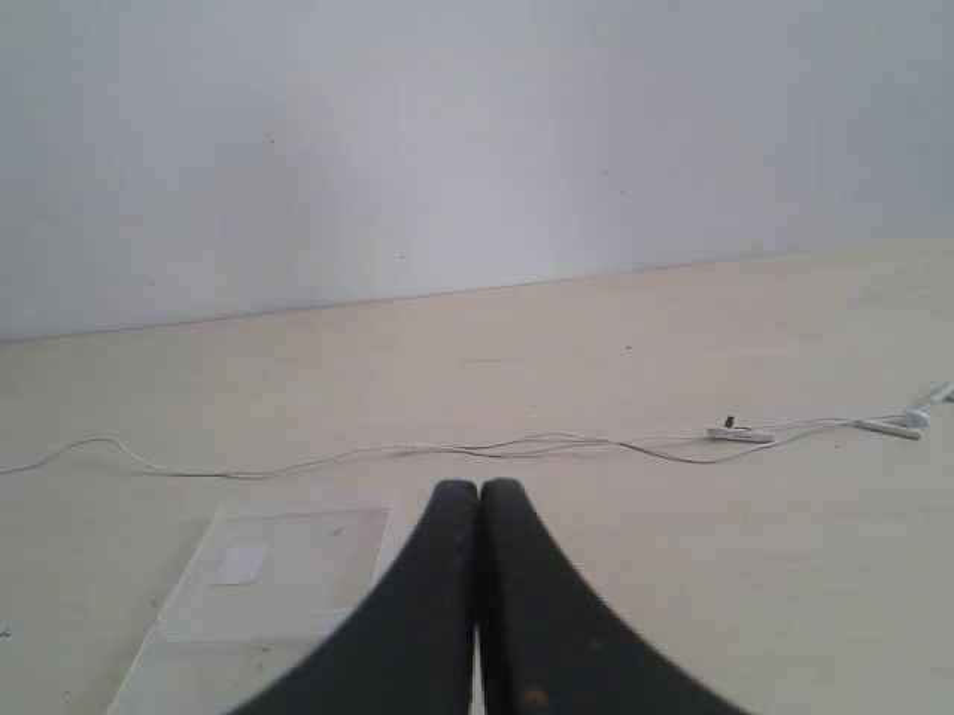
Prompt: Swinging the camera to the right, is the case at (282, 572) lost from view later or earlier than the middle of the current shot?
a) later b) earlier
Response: b

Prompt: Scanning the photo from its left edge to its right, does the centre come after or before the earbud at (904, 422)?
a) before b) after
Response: a

